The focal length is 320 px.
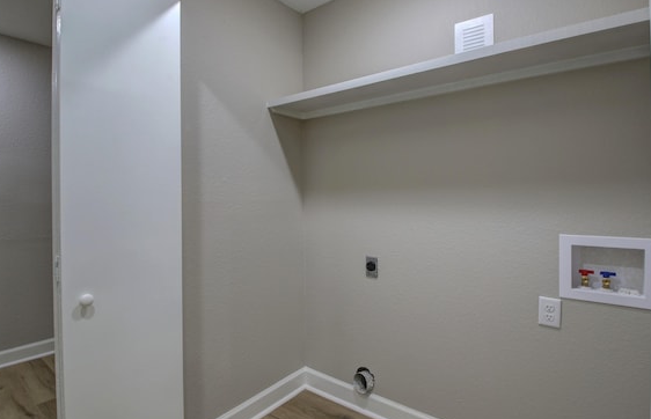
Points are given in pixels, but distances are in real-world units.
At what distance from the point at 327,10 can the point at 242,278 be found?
1860 mm

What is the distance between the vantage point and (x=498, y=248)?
161 centimetres

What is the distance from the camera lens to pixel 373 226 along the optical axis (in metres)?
2.01

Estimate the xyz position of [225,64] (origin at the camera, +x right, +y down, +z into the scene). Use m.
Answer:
(-0.57, -0.83, 1.77)

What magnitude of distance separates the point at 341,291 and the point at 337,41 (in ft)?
5.50

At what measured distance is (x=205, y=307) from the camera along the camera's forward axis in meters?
1.70

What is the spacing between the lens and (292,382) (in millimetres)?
2217

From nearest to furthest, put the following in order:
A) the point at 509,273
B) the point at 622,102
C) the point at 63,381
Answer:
the point at 63,381 < the point at 622,102 < the point at 509,273

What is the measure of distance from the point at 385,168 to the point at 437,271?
0.67 metres

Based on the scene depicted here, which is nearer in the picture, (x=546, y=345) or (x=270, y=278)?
(x=546, y=345)

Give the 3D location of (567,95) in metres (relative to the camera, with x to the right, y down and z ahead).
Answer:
(1.06, -0.50, 1.42)

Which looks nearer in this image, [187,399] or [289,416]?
[187,399]

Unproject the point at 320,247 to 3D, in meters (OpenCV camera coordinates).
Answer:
(-0.04, 0.26, 2.25)

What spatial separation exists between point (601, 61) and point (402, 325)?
1579mm

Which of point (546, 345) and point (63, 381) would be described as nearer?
point (63, 381)

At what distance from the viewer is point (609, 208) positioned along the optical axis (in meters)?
1.36

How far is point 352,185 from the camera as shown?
6.86 feet

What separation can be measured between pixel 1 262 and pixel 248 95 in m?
1.98

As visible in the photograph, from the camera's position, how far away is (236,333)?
187 centimetres

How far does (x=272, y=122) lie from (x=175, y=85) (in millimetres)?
815

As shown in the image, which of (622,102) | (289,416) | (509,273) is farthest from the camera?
(289,416)

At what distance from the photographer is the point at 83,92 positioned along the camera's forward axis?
1054 millimetres

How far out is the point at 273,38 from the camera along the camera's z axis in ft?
6.73
